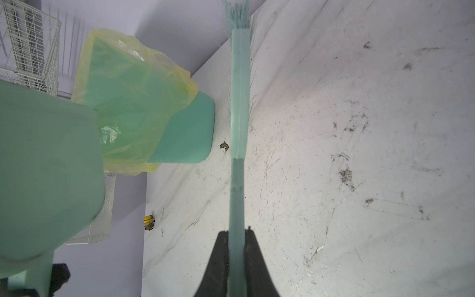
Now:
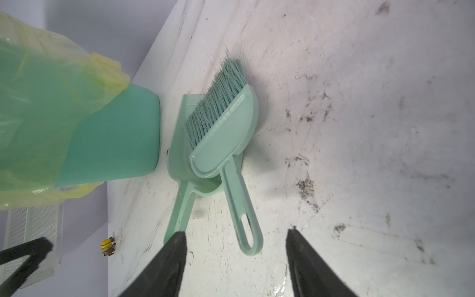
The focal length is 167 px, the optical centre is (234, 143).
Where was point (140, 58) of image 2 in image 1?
[194, 67]
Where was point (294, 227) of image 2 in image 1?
[335, 201]
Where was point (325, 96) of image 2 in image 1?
[364, 116]
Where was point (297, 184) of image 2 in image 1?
[339, 172]
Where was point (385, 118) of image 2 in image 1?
[404, 133]
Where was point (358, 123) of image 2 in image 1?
[386, 135]
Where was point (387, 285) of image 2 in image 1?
[399, 234]
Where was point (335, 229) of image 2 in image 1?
[366, 201]
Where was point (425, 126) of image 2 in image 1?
[428, 140]
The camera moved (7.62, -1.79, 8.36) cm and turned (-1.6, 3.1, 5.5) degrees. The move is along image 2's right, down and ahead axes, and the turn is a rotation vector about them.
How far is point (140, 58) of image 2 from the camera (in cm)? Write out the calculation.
In image 1: (194, 67)
Lens distortion: small, but non-square pixels can throw off triangulation
Depth ~ 47.4 cm
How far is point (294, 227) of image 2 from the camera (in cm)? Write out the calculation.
In image 1: (335, 201)
Lens distortion: small, but non-square pixels can throw off triangulation
Depth ~ 15.5 cm
